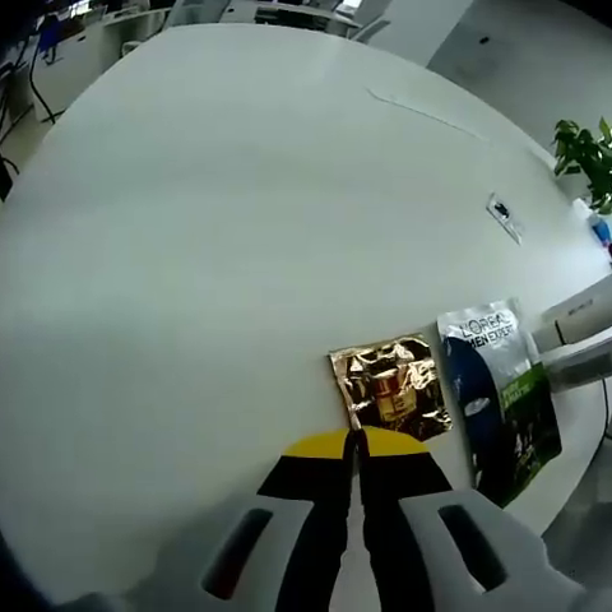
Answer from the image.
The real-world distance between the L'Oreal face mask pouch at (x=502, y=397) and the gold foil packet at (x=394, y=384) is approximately 3.6 inches.
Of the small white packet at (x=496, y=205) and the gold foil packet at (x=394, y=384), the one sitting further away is the small white packet.
